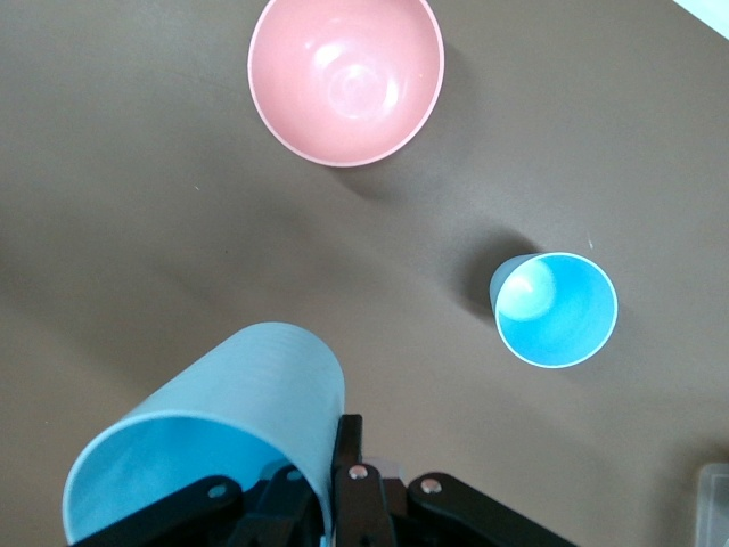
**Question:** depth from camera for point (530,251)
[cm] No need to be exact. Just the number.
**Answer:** 36

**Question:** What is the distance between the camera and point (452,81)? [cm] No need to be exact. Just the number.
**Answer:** 35

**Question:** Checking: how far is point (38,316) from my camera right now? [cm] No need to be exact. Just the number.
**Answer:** 41

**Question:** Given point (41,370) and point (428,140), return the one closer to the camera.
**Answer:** point (428,140)

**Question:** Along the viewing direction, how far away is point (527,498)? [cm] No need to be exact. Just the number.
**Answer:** 39

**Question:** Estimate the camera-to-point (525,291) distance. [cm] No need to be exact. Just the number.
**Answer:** 36

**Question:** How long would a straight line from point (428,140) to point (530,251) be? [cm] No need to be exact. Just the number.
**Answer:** 12

